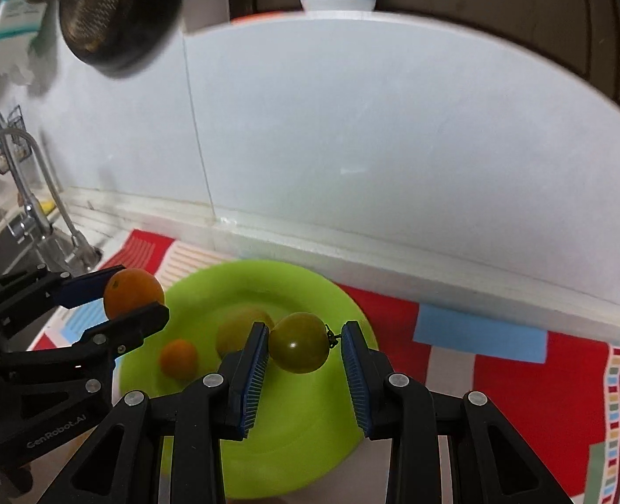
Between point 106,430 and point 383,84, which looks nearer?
point 106,430

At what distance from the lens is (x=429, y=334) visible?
0.726 ft

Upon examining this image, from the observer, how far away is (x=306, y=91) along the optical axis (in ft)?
0.569

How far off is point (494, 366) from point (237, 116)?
32.1cm

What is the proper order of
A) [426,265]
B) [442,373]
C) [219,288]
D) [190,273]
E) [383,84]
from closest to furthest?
[383,84]
[442,373]
[426,265]
[219,288]
[190,273]

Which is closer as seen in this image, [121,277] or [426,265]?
[121,277]

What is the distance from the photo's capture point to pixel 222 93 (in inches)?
7.56

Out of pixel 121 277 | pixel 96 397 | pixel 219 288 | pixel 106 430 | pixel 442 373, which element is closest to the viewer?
pixel 106 430

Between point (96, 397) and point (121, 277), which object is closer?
point (96, 397)

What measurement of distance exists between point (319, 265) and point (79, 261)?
0.359m

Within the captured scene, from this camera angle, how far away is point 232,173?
24.6 cm

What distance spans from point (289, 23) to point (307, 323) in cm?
19.3

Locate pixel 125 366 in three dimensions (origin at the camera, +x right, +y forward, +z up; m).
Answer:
(-0.160, 0.179, -0.099)

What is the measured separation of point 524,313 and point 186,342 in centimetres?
31.6

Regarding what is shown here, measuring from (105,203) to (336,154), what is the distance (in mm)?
390

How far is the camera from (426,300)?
239 millimetres

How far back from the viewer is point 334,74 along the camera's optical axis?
0.159 m

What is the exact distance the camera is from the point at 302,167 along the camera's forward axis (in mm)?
218

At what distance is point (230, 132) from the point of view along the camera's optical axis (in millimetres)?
217

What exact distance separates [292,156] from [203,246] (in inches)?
6.42

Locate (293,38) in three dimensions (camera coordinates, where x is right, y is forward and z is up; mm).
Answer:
(-11, 147, 151)

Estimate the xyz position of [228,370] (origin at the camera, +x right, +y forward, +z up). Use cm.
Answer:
(-2.6, 7.9, -3.8)

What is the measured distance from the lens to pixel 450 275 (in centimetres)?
22.3
